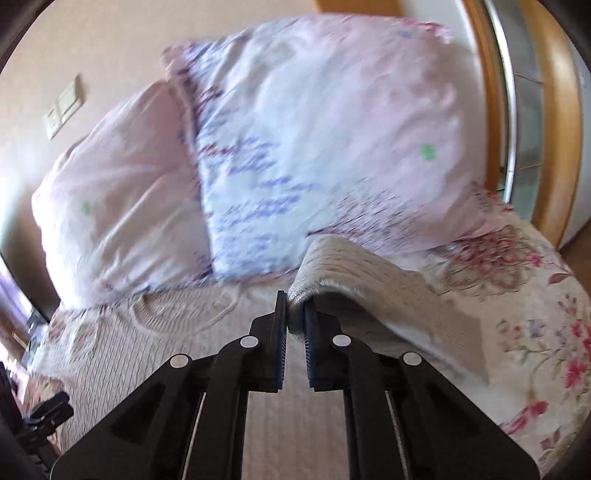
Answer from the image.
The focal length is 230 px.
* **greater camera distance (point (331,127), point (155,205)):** point (155,205)
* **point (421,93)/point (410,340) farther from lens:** point (421,93)
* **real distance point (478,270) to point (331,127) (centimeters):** 24.7
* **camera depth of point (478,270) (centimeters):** 21.3
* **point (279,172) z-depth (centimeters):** 24.8
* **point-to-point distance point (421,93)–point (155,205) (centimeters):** 38.7
